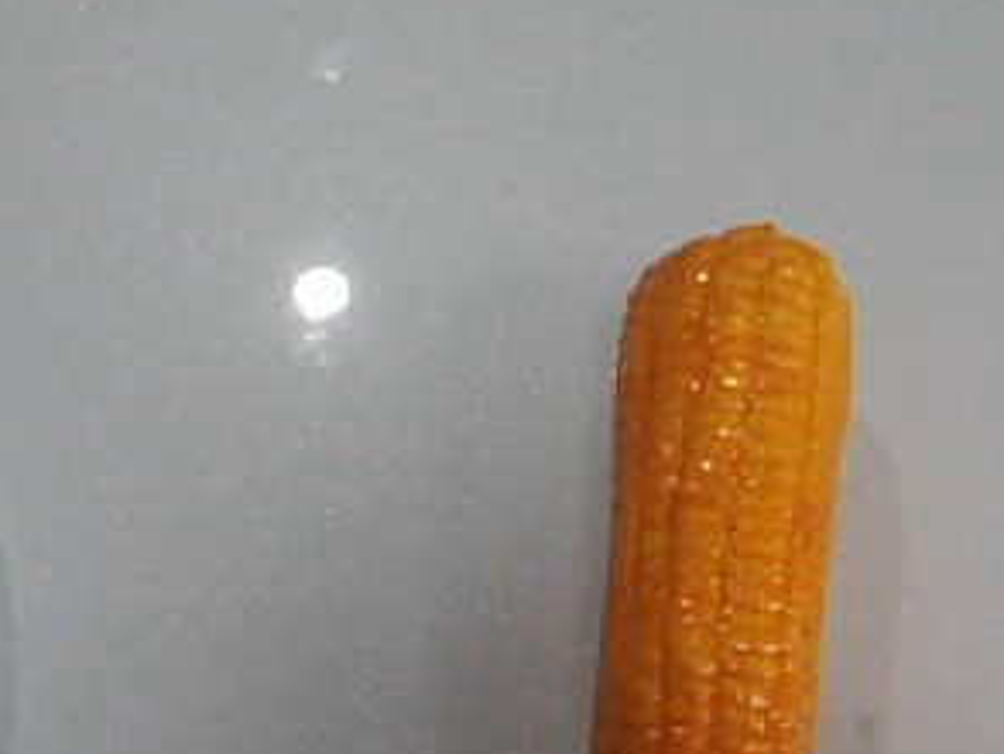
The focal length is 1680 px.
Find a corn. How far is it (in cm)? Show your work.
Position in the image: (731, 375)
Edge pixels: (606, 590), (825, 605)
Span in pixels = √((825 − 606)² + (605 − 590)²) = 220 px
True span ≈ 3.8 cm
Depth = focal length × true span ÷ span in pixels = 1680 × 3.8 ÷ 220 = 29.0 cm
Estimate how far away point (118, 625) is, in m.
0.342
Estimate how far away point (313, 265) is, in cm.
36.7
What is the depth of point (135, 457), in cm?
35.4
